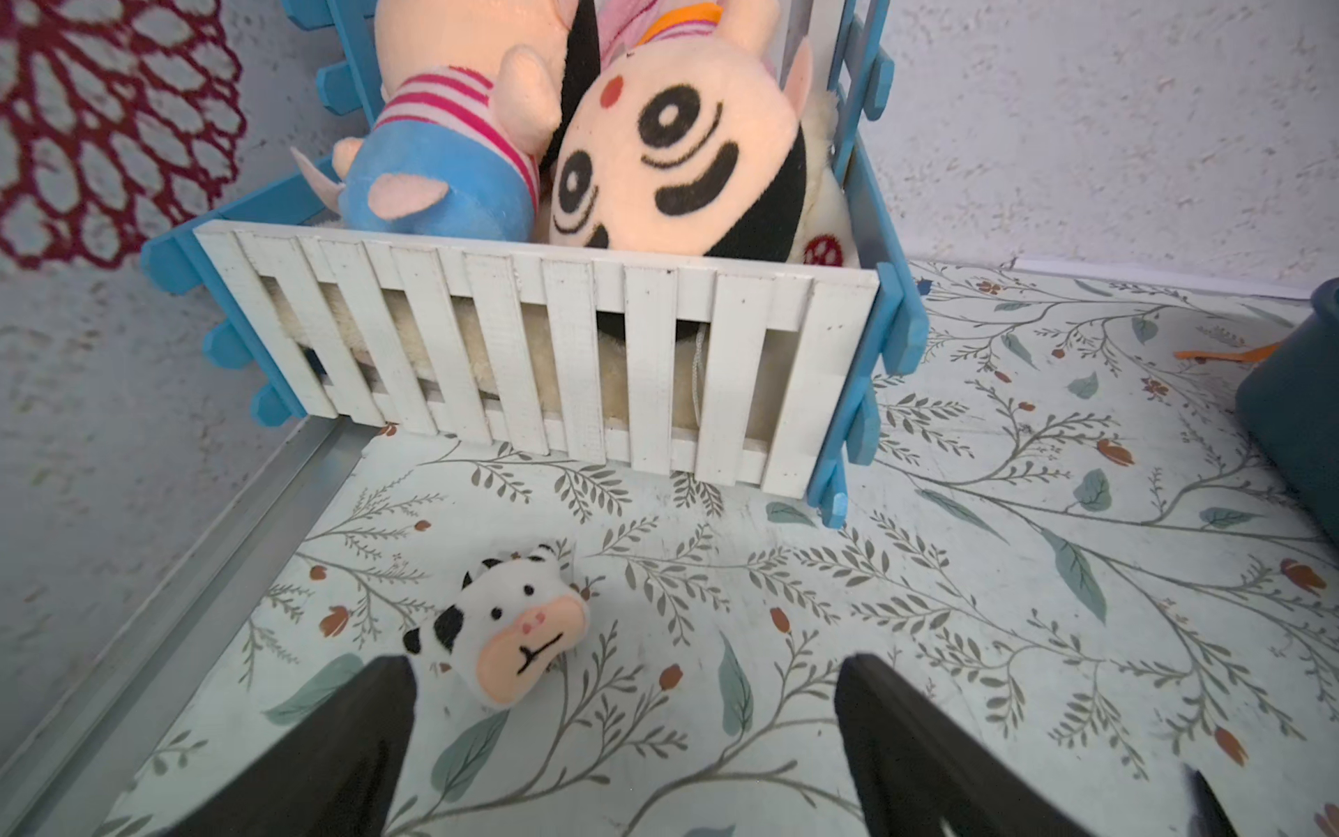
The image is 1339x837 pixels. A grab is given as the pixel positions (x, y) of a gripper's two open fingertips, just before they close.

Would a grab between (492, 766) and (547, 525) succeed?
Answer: Yes

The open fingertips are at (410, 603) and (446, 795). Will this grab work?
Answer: No

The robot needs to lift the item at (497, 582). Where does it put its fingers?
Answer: [[479, 569], [534, 740]]

